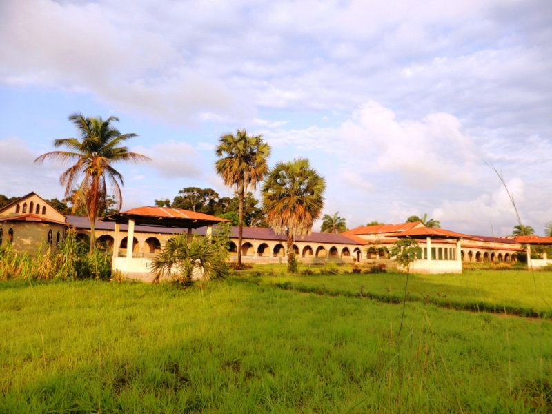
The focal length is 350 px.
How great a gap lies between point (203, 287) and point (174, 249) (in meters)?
1.84

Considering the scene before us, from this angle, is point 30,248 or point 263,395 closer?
point 263,395

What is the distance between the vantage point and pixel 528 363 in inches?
185

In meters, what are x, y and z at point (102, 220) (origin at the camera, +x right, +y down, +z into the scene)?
(-8.85, 0.69, 18.09)

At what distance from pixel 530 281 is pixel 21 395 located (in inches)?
998

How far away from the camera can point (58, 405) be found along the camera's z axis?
156 inches

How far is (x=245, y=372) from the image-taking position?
4.98m

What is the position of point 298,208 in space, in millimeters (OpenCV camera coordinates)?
(1730, 133, 27375)

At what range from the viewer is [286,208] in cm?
2764

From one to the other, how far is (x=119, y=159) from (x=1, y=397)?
22.7 metres

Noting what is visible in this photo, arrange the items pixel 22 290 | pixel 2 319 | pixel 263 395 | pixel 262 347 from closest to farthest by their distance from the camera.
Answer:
pixel 263 395 < pixel 262 347 < pixel 2 319 < pixel 22 290

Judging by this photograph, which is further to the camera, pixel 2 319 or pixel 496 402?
pixel 2 319

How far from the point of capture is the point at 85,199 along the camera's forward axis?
882 inches

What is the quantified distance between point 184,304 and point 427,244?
24.4 m

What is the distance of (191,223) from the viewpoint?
1931 cm

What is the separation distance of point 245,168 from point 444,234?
17291mm

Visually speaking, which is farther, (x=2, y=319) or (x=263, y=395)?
(x=2, y=319)

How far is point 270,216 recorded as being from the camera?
2827 centimetres

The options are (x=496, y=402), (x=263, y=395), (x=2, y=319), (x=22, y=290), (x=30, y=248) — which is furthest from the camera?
(x=30, y=248)

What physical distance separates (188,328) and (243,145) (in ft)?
78.9

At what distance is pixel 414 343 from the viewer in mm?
5684

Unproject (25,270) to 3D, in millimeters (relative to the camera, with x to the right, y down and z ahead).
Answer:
(-10144, 2589, 14391)

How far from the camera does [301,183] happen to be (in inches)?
1110
